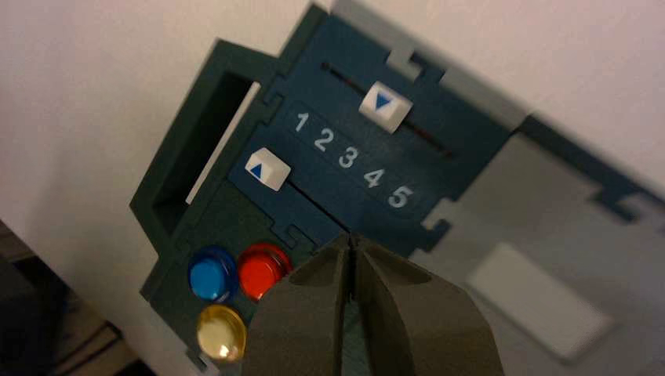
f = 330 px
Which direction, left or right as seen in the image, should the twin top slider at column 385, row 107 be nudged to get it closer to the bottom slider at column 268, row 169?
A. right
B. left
B
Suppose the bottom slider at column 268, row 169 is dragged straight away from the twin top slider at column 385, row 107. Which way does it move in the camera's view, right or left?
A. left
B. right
A
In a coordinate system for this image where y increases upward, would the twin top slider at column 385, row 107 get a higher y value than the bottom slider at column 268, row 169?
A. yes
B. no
A
